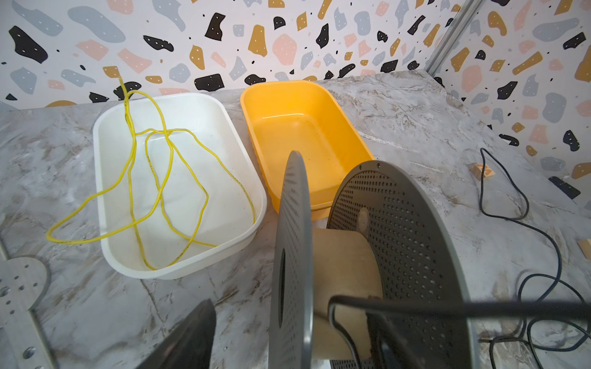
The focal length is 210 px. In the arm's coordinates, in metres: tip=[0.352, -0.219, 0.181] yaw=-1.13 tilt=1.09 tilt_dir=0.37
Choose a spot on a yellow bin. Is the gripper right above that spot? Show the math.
Yellow bin: at (296, 118)
Spot straight below the gripper: (289, 314)
Offset right in the image ≈ 0.035 m
Offset up in the image ≈ 0.348 m
Image right, in the arm's axes = (cos(yaw), sin(yaw)) = (cos(-1.13), sin(-1.13)) = (0.427, -0.904)
Image up, in the arm's axes = (-sin(yaw), cos(yaw)) = (0.904, 0.427)
Move = offset right · image right + offset up · image up = 0.035 · (0.427, -0.904) + 0.348 · (0.904, 0.427) = (0.330, 0.117) m
Target = tip + move = (0.352, -0.219) + (0.330, 0.117) = (0.682, -0.102) m
Length of the move = √(0.330² + 0.117²) = 0.350 m
Lined up (within 0.02 m)? 0.350 ≥ 0.02, so no
